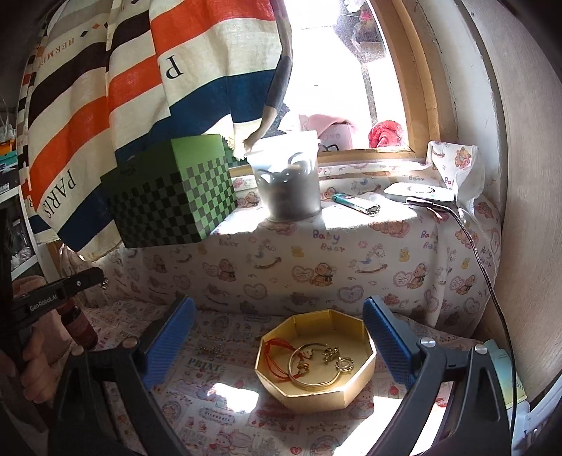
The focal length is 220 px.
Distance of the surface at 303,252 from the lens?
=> 10.1 inches.
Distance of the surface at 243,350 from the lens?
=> 10.1 inches.
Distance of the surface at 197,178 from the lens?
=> 10.0 inches.
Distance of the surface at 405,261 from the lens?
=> 8.9 inches.
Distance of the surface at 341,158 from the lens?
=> 13.6 inches.
